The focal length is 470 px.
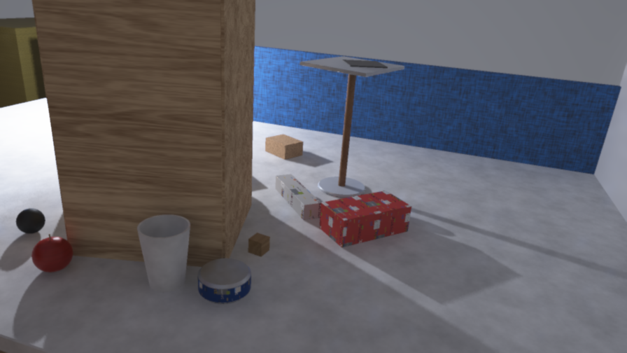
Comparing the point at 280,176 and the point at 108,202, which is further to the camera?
the point at 280,176

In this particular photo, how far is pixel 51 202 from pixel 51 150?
0.354 m

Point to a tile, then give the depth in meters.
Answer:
[364,64], 1.065 meters

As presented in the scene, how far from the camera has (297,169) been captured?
1.294 metres

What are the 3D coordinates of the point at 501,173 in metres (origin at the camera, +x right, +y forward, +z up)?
(0.555, 1.378, 0.009)

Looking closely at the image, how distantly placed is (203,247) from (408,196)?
0.567 meters

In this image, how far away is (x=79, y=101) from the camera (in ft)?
2.373

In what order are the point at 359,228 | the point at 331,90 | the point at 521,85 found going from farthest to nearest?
the point at 331,90, the point at 521,85, the point at 359,228

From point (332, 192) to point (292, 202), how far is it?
0.125 metres

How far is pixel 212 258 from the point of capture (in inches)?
32.07

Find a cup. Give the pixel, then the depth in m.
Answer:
(165, 251), 0.712 m

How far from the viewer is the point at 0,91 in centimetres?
230.5

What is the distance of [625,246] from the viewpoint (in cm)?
100.2

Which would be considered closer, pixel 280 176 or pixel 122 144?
pixel 122 144

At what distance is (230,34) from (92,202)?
36.5cm

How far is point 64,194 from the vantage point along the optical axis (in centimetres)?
78.4

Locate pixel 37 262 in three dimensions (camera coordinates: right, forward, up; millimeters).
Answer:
(-445, 751, -138)

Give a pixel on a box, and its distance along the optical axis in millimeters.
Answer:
[364,218], 918 millimeters

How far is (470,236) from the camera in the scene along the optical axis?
997mm

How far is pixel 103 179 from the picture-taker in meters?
0.770
